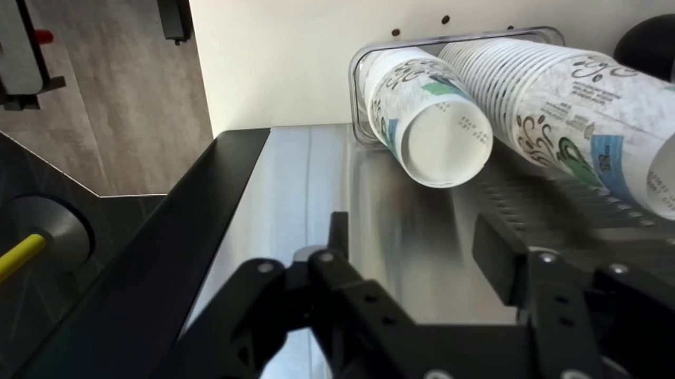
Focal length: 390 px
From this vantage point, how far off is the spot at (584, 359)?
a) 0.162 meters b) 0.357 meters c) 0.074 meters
c) 0.074 meters

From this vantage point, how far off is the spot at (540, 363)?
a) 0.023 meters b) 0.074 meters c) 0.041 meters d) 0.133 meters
b) 0.074 meters

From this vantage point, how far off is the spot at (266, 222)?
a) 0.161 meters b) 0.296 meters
b) 0.296 meters

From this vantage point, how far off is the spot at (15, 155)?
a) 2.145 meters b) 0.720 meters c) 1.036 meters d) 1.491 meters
d) 1.491 meters

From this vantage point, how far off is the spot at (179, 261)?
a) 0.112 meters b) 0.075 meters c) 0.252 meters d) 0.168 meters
c) 0.252 meters

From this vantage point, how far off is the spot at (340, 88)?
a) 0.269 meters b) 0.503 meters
b) 0.503 meters

